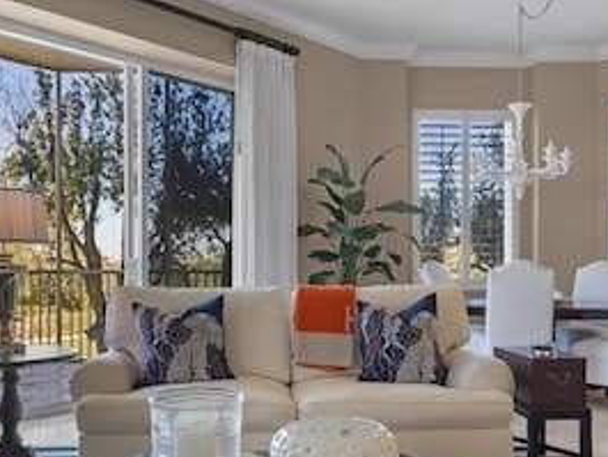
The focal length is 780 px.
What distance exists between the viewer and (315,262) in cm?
686

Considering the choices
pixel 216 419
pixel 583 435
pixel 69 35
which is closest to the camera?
pixel 216 419

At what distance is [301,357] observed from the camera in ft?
12.8

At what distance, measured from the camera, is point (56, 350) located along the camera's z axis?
3713 mm

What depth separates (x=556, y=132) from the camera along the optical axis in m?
7.46

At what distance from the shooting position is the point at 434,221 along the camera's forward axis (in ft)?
24.6

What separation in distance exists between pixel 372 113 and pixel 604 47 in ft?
7.27

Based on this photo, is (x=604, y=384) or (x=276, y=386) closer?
(x=276, y=386)

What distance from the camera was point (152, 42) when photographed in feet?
17.2

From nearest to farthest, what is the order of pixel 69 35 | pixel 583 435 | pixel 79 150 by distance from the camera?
pixel 583 435
pixel 69 35
pixel 79 150

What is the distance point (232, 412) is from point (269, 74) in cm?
472

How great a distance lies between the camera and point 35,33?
191 inches

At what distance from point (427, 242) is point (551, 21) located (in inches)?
86.1

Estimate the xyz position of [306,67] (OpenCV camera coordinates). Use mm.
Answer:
(10, -1350, 6698)

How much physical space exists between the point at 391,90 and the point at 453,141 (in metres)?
0.77

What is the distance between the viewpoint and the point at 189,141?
19.5 feet

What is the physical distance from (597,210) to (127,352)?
17.4 feet

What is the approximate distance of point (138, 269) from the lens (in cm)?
542

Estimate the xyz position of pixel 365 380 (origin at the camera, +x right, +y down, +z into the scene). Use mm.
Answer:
(289, 719, 3676)

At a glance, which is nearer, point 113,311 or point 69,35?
point 113,311

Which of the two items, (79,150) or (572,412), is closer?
(572,412)

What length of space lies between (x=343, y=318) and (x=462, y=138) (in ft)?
13.5

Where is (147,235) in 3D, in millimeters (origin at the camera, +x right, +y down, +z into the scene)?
(-1110, 54, 5492)
